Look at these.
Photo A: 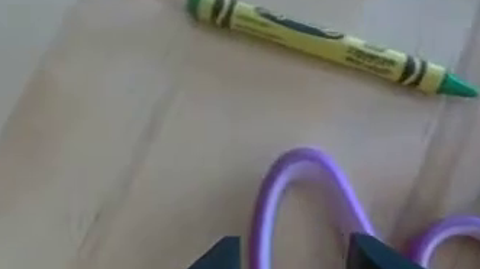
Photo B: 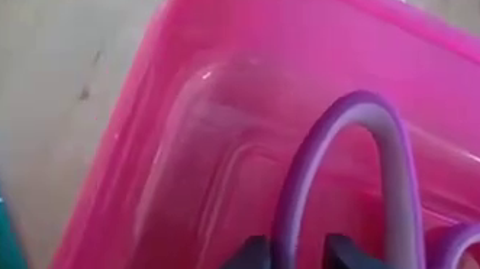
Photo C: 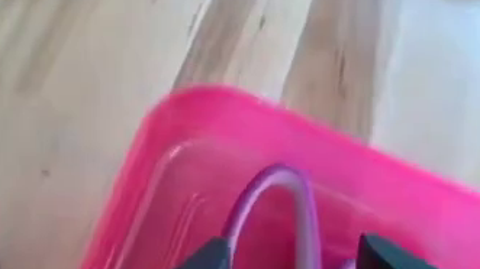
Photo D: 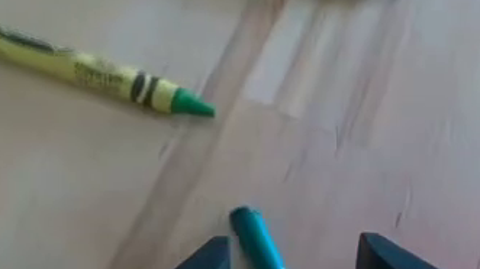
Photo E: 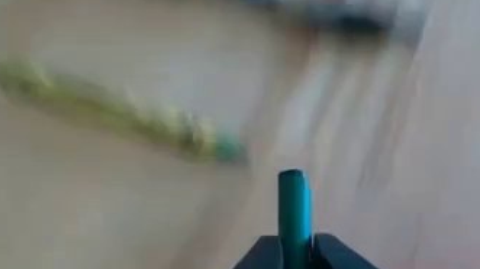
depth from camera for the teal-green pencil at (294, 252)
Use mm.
95 millimeters
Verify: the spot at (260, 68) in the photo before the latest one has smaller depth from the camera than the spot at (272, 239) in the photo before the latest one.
No
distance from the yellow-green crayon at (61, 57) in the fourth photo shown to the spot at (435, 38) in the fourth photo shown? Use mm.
114 millimeters
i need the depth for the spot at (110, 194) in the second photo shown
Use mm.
121 millimeters
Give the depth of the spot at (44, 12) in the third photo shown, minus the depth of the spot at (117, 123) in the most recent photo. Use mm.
43 millimeters
